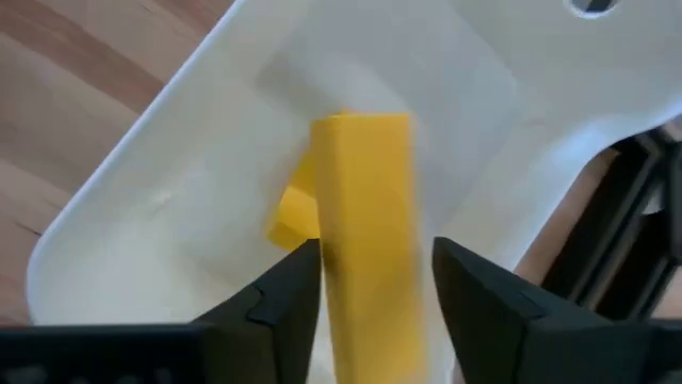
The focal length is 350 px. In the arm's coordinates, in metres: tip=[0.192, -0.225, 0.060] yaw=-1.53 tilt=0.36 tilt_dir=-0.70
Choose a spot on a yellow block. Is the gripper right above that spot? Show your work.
Yellow block: pixel (360, 147)
Spot straight below the gripper: (380, 252)
Error right in the picture ≈ -0.011 m
Error up in the picture ≈ 0.032 m
Picture right, in the arm's axes = (cos(yaw), sin(yaw)) = (cos(-1.53), sin(-1.53)) = (0.041, -0.999)
Picture up, in the arm's axes = (-sin(yaw), cos(yaw)) = (0.999, 0.041)
Move = error right × picture right + error up × picture up = -0.011 × (0.041, -0.999) + 0.032 × (0.999, 0.041) = (0.032, 0.012) m
Goal = tip + move = (0.192, -0.225) + (0.032, 0.012) = (0.224, -0.213) m
Distance to move = √(0.032² + 0.012²) = 0.034 m
Lined up (within 0.02 m)? 0.034 ≥ 0.02, so no
